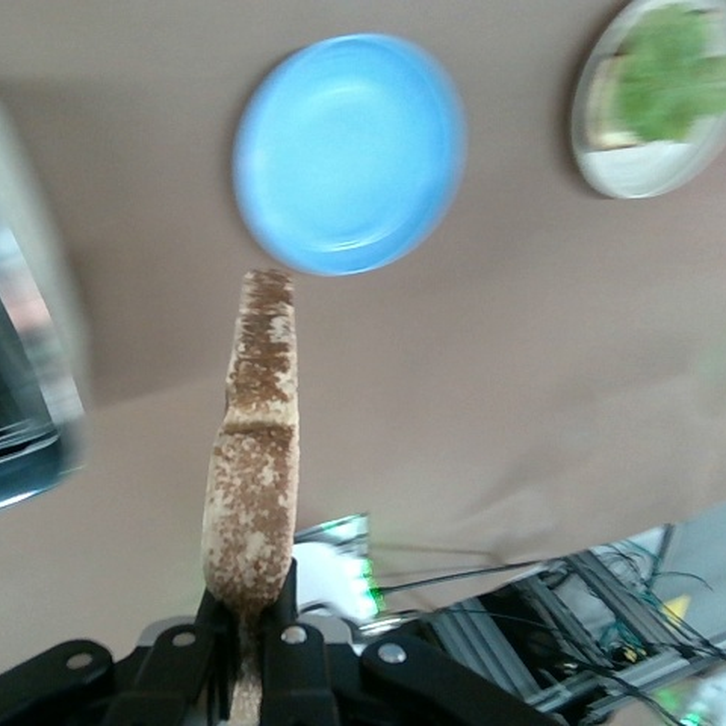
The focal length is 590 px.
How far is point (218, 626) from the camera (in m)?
0.12
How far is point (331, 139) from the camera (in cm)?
50.4
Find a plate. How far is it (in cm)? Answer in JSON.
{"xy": [350, 147], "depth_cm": 51.3}
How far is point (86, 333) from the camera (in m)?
0.52
